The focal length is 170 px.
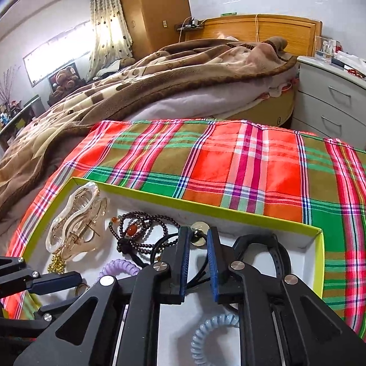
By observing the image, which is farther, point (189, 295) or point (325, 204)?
point (325, 204)

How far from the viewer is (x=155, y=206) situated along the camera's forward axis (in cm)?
15.7

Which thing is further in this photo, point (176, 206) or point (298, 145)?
point (298, 145)

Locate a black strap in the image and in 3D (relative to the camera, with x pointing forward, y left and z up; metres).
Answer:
[265,248], at (0.125, -0.068, -0.054)

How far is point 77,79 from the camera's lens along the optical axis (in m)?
1.541

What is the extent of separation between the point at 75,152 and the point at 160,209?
0.277 metres

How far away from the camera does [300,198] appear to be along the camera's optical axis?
0.148 metres

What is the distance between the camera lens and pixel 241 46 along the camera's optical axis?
698 mm

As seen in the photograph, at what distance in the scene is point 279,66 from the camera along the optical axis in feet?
1.586

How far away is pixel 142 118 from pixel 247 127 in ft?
1.024

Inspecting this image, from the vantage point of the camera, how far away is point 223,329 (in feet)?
0.292

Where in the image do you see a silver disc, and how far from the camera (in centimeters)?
[198,226], 14.1 centimeters

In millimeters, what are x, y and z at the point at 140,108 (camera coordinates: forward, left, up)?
(447, 120, 209)

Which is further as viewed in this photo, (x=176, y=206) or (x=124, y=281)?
(x=176, y=206)

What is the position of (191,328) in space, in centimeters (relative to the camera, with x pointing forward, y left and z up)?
(9.5, -0.3, -10.7)

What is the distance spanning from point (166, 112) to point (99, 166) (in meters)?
0.273

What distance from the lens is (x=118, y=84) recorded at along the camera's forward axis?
703 mm

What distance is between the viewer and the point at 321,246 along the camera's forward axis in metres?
0.087

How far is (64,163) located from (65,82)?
2.098 metres
